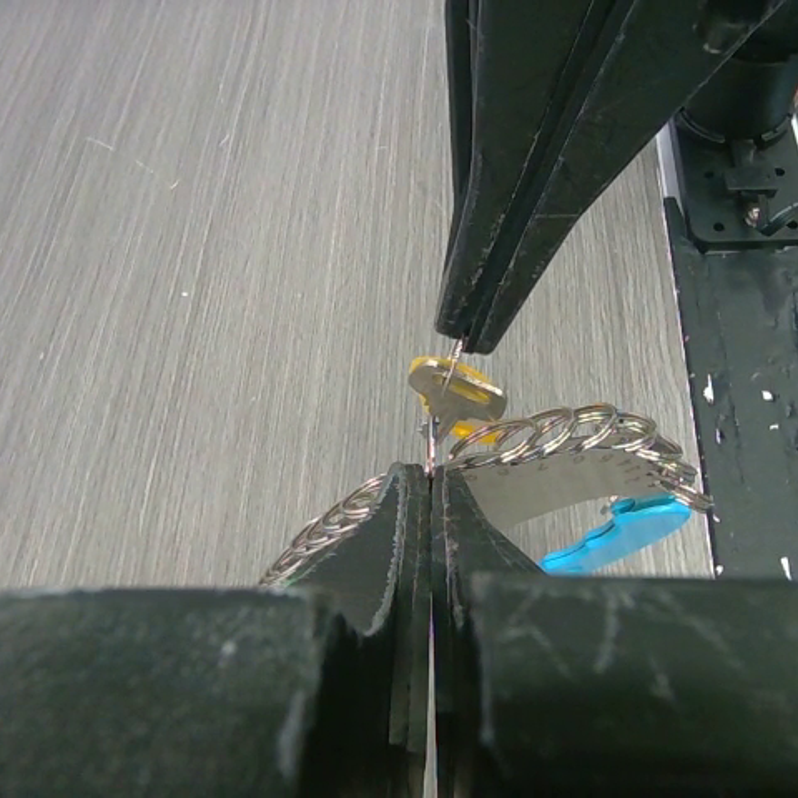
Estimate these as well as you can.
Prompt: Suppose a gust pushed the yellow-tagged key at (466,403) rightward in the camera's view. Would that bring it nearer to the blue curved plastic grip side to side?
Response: yes

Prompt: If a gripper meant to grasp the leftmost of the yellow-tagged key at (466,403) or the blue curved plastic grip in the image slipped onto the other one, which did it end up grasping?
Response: the blue curved plastic grip

